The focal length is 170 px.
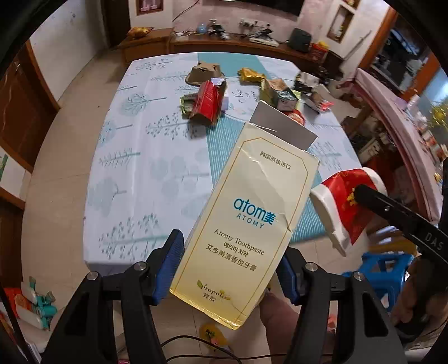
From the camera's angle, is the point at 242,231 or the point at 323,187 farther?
the point at 323,187

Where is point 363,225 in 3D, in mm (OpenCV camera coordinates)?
(150, 38, 137)

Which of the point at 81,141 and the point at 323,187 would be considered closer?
the point at 323,187

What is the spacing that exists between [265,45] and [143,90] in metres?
1.656

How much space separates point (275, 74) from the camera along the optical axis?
46.6 cm

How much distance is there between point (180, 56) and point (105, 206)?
54.1cm

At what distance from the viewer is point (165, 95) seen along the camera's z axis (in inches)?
14.24

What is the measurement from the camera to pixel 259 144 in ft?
0.299

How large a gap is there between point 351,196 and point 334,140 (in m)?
0.327

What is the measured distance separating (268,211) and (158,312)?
943 mm

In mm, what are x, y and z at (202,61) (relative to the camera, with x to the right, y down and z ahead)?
(-58, -351, 375)

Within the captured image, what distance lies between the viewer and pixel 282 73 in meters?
0.481

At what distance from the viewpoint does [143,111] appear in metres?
0.334

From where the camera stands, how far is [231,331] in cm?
67.8

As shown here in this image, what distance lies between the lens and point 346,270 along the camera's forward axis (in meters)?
0.866

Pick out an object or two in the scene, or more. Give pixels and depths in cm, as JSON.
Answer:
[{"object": "cluttered wooden cabinet", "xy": [230, 42], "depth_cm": 120.7}, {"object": "pale yellow cardboard toothpaste box", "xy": [240, 223], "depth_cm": 8.8}]

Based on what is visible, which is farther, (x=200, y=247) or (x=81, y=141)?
(x=81, y=141)

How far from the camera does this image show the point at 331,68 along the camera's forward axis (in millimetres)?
1421
